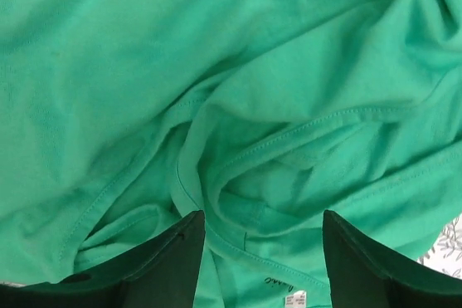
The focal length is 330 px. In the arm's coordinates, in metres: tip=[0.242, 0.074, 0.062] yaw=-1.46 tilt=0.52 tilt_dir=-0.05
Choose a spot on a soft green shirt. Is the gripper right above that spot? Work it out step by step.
Soft green shirt: at (260, 100)
Spot straight below the gripper: (256, 180)
Gap right in the image ≈ 0.000 m
Gap up in the image ≈ 0.049 m
Image right, in the arm's axes = (cos(yaw), sin(yaw)) = (cos(-1.46), sin(-1.46)) = (0.111, -0.994)
Image up, in the arm's axes = (-sin(yaw), cos(yaw)) = (0.994, 0.111)
Move = gap right × image right + gap up × image up = 0.000 × (0.111, -0.994) + 0.049 × (0.994, 0.111) = (0.049, 0.005) m
Target = tip + move = (0.242, 0.074) + (0.049, 0.005) = (0.291, 0.079) m
Length of the move = √(0.049² + 0.005²) = 0.049 m
Lined up (within 0.02 m)? 0.049 ≥ 0.02, so no
